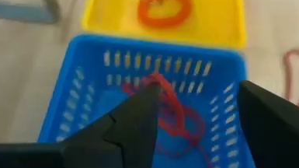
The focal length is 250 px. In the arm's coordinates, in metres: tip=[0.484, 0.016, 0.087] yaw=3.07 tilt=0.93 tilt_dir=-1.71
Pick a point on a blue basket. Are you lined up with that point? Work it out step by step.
Blue basket: pixel (115, 94)
Spot straight below the gripper: (182, 142)
Error right in the image ≈ -0.053 m
Error up in the image ≈ 0.035 m
Image right, in the arm's axes = (cos(yaw), sin(yaw)) = (cos(3.07), sin(3.07)) = (-0.997, 0.072)
Image up, in the arm's axes = (-sin(yaw), cos(yaw)) = (-0.072, -0.997)
Move = error right × image right + error up × image up = -0.053 × (-0.997, 0.072) + 0.035 × (-0.072, -0.997) = (0.050, -0.039) m
Target = tip + move = (0.484, 0.016) + (0.050, -0.039) = (0.534, -0.023) m
Distance to move = √(0.050² + (-0.039)²) = 0.063 m
Lined up (within 0.02 m)? 0.063 ≥ 0.02, so no
